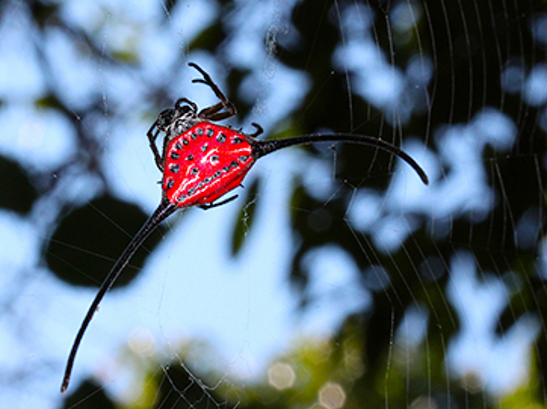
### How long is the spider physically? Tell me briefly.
The real-world length of the spider comes to approximately 32 mm.

